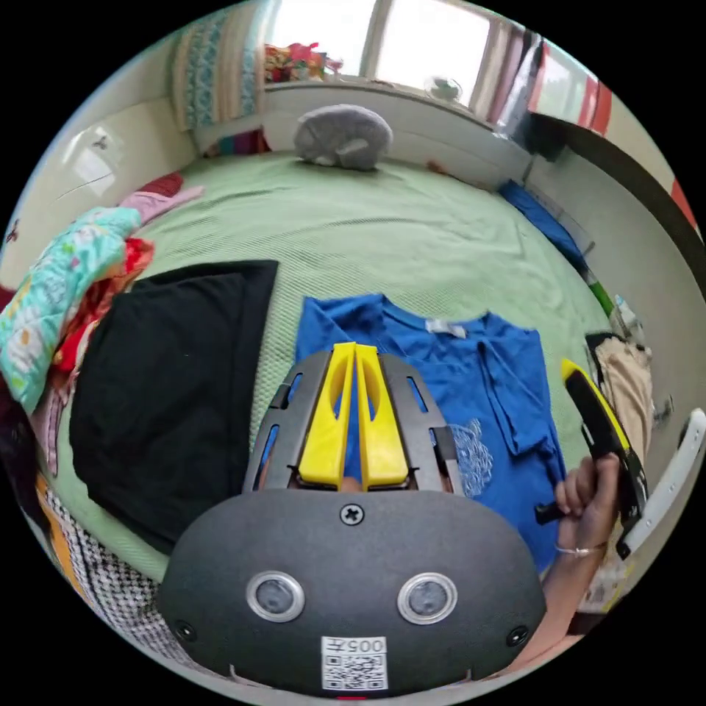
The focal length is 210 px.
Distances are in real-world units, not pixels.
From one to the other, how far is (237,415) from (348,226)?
474mm

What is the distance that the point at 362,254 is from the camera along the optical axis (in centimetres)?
40.1

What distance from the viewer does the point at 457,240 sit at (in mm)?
506

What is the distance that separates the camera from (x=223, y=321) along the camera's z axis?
0.250 meters

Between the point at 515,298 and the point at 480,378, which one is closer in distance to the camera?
the point at 480,378

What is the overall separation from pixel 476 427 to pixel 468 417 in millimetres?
22

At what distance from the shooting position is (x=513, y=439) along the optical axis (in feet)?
0.826

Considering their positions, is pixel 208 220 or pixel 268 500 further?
pixel 208 220

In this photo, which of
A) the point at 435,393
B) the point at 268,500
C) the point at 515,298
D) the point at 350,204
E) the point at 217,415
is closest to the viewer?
the point at 268,500

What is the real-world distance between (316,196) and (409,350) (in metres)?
0.588

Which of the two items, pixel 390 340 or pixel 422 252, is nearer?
pixel 390 340

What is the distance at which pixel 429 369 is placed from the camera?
29.9 centimetres

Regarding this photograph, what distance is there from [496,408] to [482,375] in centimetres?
5.9

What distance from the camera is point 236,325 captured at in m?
0.253

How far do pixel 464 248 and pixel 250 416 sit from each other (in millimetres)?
628

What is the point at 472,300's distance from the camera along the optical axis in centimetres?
38.5

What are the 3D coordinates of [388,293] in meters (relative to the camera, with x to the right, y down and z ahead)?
(0.056, -0.114, 0.357)

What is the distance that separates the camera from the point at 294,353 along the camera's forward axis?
0.283 meters

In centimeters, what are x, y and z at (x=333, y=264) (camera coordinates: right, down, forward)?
(-4.6, -18.0, 37.5)

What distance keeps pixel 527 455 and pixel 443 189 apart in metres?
1.164

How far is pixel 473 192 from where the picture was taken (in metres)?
0.891

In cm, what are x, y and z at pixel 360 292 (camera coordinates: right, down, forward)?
(0.6, -11.4, 35.0)

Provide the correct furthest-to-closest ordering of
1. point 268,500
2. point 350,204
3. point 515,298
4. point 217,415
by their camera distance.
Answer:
1. point 350,204
2. point 515,298
3. point 217,415
4. point 268,500
